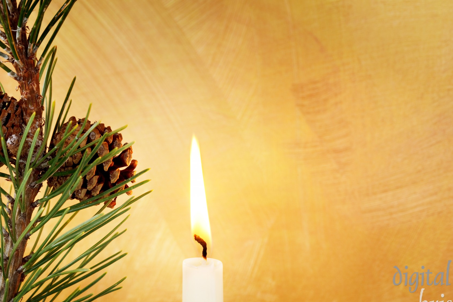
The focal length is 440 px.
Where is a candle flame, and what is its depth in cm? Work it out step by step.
Location: (198, 198)
Opposite edges: (192, 136), (209, 254)
Size in pixels = sqrt((209 - 192)^2 + (254 - 136)^2) = 119 px
Real size ≈ 6.3 cm
Depth = focal length * real size / size in pixels = 440 * 6.3 / 119 = 23.3 cm
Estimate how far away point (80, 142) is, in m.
0.18
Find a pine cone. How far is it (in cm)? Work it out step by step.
Location: (101, 170)
Opposite edges: (60, 127), (128, 194)
Size in pixels = sqrt((128 - 60)^2 + (194 - 127)^2) = 95 px
Real size ≈ 4.3 cm
Depth = focal length * real size / size in pixels = 440 * 4.3 / 95 = 19.9 cm
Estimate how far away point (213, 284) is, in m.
0.22
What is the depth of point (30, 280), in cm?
18.9
